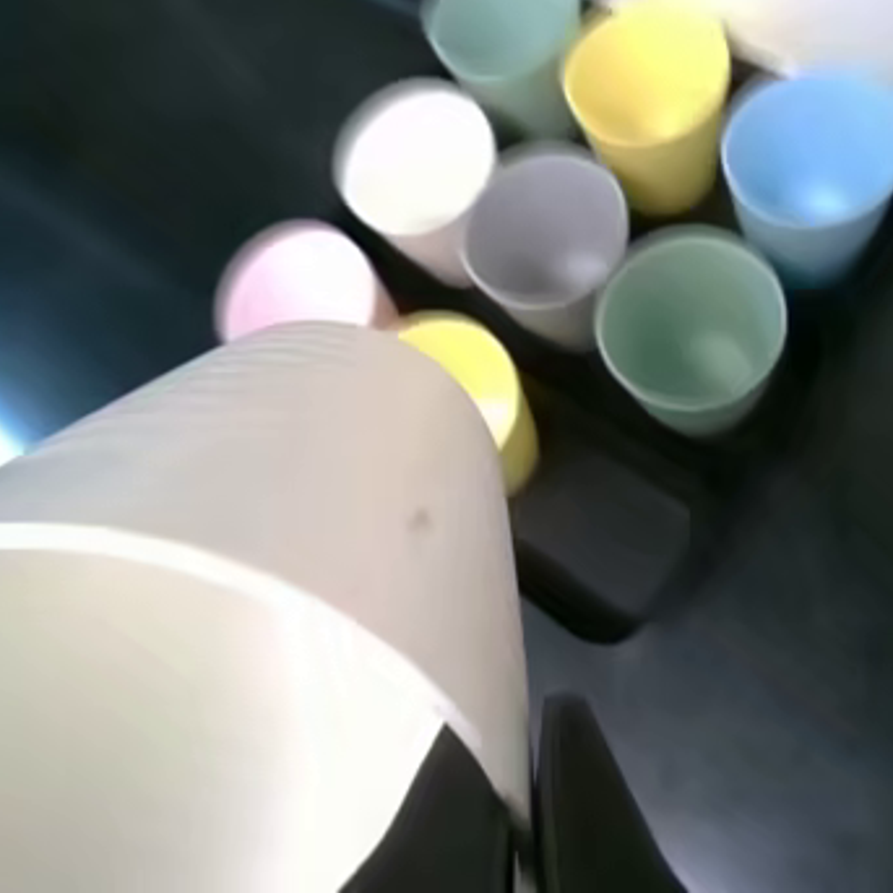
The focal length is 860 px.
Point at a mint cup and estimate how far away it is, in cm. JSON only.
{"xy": [693, 316], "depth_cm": 35.8}
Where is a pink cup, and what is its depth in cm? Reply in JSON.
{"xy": [300, 277], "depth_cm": 40.0}
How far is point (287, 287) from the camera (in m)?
0.403
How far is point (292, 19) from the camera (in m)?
0.543
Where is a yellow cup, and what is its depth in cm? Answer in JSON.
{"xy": [646, 68], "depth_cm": 37.6}
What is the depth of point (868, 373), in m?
0.391
